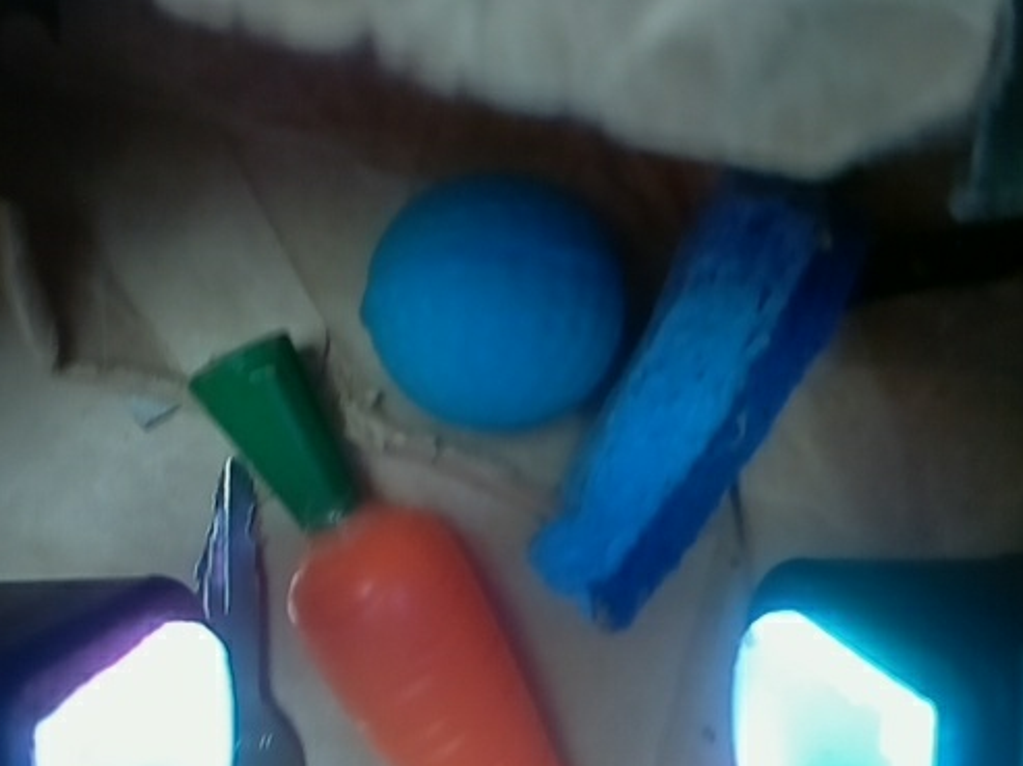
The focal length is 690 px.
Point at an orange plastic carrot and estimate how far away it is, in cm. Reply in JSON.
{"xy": [399, 627], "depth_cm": 10.8}
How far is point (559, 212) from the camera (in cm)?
10.6
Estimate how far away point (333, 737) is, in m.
0.13
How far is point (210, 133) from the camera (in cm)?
13.3
